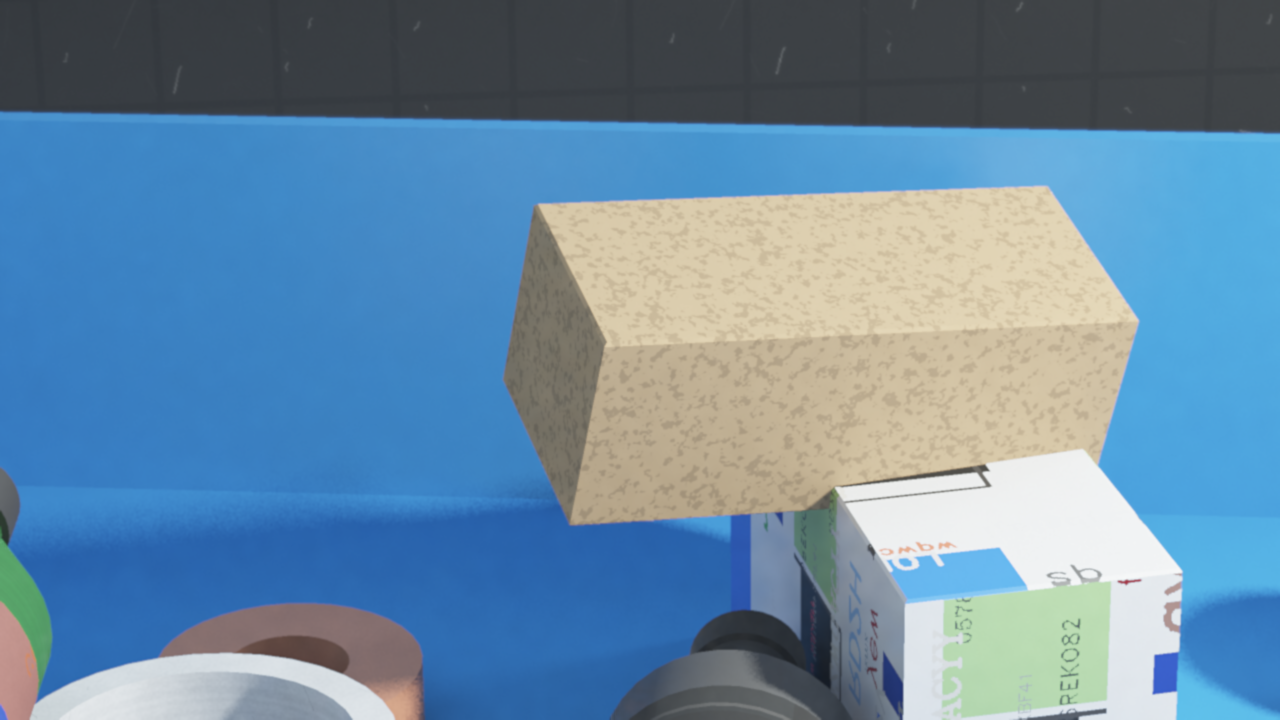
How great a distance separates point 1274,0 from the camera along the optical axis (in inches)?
61.48

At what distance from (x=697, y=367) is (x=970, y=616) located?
8.7 centimetres

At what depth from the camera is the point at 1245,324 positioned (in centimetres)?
114.3

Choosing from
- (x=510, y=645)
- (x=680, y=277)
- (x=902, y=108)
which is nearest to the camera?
(x=680, y=277)

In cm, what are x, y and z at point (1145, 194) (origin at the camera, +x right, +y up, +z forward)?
(14.4, 4.7, 113.1)

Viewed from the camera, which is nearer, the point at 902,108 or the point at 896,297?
the point at 896,297

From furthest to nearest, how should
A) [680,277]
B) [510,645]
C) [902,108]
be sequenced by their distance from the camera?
[902,108] → [510,645] → [680,277]

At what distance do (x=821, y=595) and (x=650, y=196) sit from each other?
7.32 inches

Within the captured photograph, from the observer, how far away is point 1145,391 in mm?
1154

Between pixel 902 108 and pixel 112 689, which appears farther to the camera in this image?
pixel 902 108

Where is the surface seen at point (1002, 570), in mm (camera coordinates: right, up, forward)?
(85, -49, 932)

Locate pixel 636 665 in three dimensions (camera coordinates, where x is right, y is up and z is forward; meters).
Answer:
(-0.001, -0.083, 1.086)

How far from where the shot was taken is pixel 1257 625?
1.103 meters

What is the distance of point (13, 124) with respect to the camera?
115.3cm

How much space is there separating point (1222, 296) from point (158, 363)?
12.32 inches

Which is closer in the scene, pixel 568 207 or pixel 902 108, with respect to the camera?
pixel 568 207

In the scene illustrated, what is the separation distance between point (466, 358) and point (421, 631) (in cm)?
9.9

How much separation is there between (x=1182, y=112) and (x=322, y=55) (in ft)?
1.118

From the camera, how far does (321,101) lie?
61.21 inches

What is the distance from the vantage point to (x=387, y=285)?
1162 millimetres

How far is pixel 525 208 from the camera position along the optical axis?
1.149m

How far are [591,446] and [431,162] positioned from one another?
221 millimetres

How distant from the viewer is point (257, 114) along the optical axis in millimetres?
1555
